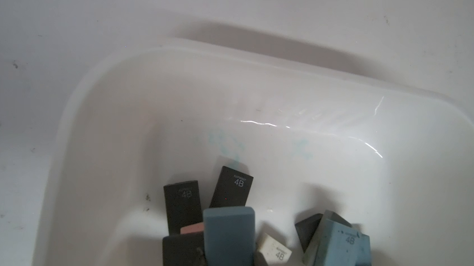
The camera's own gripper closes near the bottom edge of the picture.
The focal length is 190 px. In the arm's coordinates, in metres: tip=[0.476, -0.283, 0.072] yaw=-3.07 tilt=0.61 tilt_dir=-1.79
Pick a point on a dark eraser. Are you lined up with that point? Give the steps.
Dark eraser: pixel (233, 185)
Where the gripper would land, going straight down: (227, 261)
Error right in the picture ≈ 0.012 m
Error up in the picture ≈ 0.033 m
Picture right, in the arm's axes = (cos(yaw), sin(yaw)) = (cos(-3.07), sin(-3.07)) = (-0.997, -0.072)
Picture up, in the arm's axes = (-sin(yaw), cos(yaw)) = (0.072, -0.997)
Move = error right × picture right + error up × picture up = 0.012 × (-0.997, -0.072) + 0.033 × (0.072, -0.997) = (-0.010, -0.034) m
Target = tip + move = (0.476, -0.283) + (-0.010, -0.034) = (0.466, -0.317) m
Length of the move = √((-0.010)² + (-0.034)²) = 0.035 m
Lined up (within 0.02 m)? 0.035 ≥ 0.02, so no
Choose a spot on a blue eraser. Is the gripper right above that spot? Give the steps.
Blue eraser: pixel (229, 223)
Where the gripper would land, going straight down: (227, 261)
Error right in the picture ≈ -0.001 m
Error up in the picture ≈ 0.019 m
Picture right, in the arm's axes = (cos(yaw), sin(yaw)) = (cos(-3.07), sin(-3.07)) = (-0.997, -0.072)
Picture up, in the arm's axes = (-sin(yaw), cos(yaw)) = (0.072, -0.997)
Move = error right × picture right + error up × picture up = -0.001 × (-0.997, -0.072) + 0.019 × (0.072, -0.997) = (0.002, -0.019) m
Target = tip + move = (0.476, -0.283) + (0.002, -0.019) = (0.478, -0.302) m
Length of the move = √(0.002² + (-0.019)²) = 0.019 m
Lined up (within 0.02 m)? 0.019 < 0.02, so yes
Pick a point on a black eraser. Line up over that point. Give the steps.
Black eraser: pixel (179, 246)
Where the gripper would land, going straight down: (227, 261)
Error right in the picture ≈ -0.025 m
Error up in the picture ≈ 0.002 m
Picture right, in the arm's axes = (cos(yaw), sin(yaw)) = (cos(-3.07), sin(-3.07)) = (-0.997, -0.072)
Picture up, in the arm's axes = (-sin(yaw), cos(yaw)) = (0.072, -0.997)
Move = error right × picture right + error up × picture up = -0.025 × (-0.997, -0.072) + 0.002 × (0.072, -0.997) = (0.025, 0.000) m
Target = tip + move = (0.476, -0.283) + (0.025, 0.000) = (0.501, -0.283) m
Length of the move = √(0.025² + 0.000²) = 0.025 m
Lined up before moving (within 0.02 m)? 0.025 ≥ 0.02, so no
